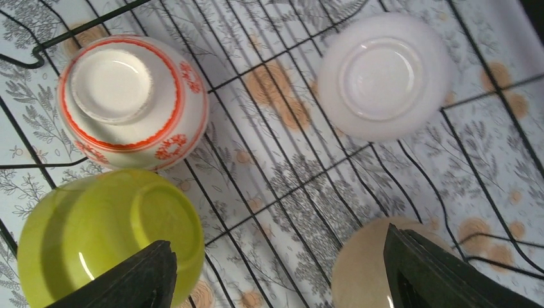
Along the image's vertical axis, the yellow-green bowl at (118, 210) is displaced from the white bowl at (386, 72) in this direction: down.
Relative to the white bowl at (386, 72), the gripper is on the left.
The gripper lines up with the yellow-green bowl at (118, 210) by moving to the left.
